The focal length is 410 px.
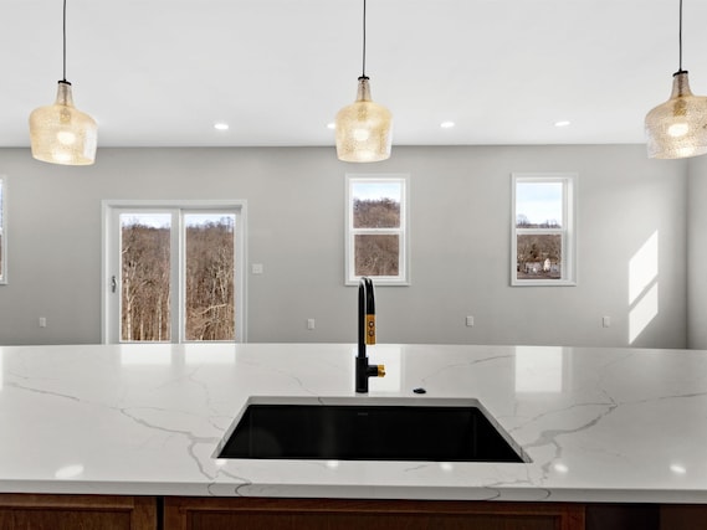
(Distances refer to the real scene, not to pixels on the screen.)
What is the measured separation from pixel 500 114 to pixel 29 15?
140 inches

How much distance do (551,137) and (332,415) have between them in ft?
14.5

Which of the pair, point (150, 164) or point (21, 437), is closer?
point (21, 437)

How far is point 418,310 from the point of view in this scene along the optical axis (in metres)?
4.87

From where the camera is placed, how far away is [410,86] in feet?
10.5

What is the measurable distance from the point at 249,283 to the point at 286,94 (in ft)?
7.46

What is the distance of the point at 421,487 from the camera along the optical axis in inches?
26.7

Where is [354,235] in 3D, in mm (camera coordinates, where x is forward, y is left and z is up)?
(4906, -9, 354)

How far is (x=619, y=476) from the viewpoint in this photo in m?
0.71

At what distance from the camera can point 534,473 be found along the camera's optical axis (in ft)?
2.34

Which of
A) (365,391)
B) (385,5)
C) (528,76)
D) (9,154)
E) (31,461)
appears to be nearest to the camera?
(31,461)

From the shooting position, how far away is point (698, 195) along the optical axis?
4665 millimetres

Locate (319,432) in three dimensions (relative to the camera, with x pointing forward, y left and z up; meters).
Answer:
(1.13, 0.09, -0.46)

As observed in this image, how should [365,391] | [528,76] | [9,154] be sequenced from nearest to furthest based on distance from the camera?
[365,391], [528,76], [9,154]

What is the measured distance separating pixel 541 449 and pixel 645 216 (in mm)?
5079

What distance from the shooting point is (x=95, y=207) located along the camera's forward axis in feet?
15.4

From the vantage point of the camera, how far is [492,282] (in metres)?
4.86

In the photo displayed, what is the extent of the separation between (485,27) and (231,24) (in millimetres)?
1469

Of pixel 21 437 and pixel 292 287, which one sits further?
pixel 292 287

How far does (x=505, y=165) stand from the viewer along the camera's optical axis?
4845 millimetres

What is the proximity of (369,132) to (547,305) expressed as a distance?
4113mm

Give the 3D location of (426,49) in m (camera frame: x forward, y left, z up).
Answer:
(2.65, -0.46, 1.38)

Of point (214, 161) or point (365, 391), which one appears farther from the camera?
point (214, 161)
